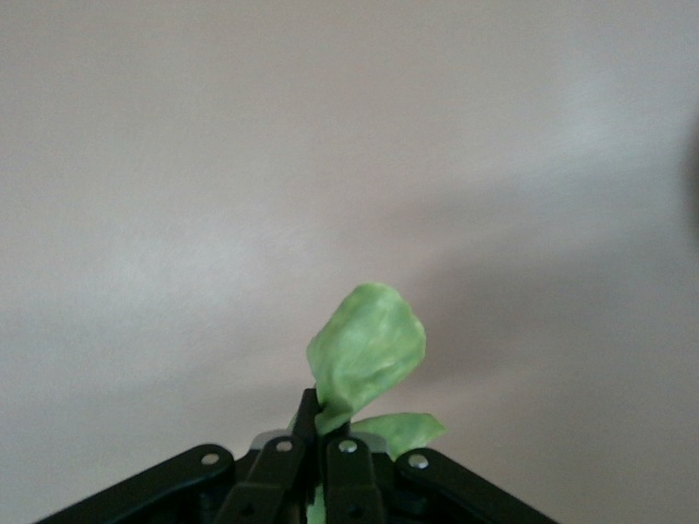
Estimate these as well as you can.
Q1. Measure how far the lettuce at (x=365, y=356) and the spot at (x=487, y=193) are from each other. In inches, please. Tell me briefly.
A1. Estimated: 6.7 inches.

Q2. Measure how far the spot at (x=580, y=187) and the spot at (x=428, y=332) are from each other. In inches, please. Tell me briefly.
A2. Estimated: 5.3 inches.

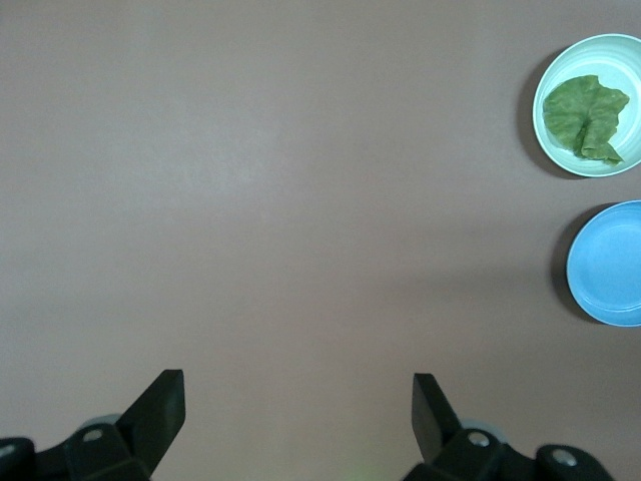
Q3. Measure how far the leaf at (x=584, y=117) and the spot at (x=576, y=107) are from each other. In inches, please. Tell me briefly.
A3. Estimated: 0.8 inches.

Q4. Measure how far the spot at (x=270, y=158) and the spot at (x=474, y=325) are from each other. In inches, please. Tell me briefly.
A4. Estimated: 16.6 inches.

